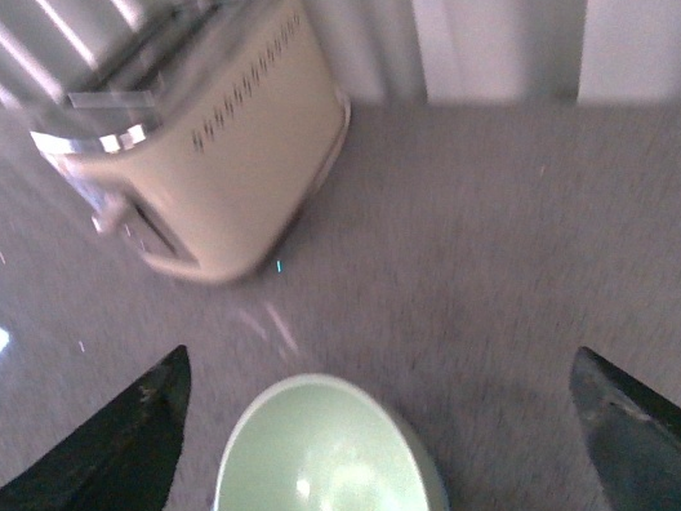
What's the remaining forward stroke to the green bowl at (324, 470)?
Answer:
Something like 0.128 m.
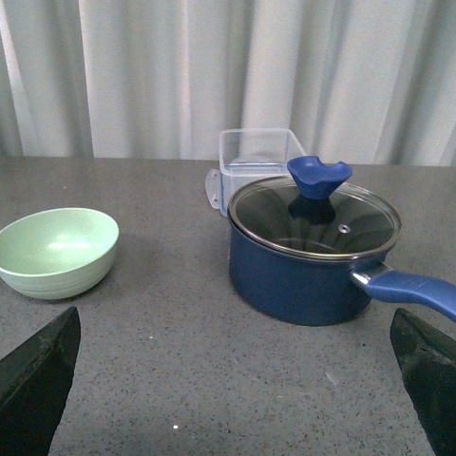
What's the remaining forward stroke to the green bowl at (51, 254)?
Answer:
Something like 0.306 m.
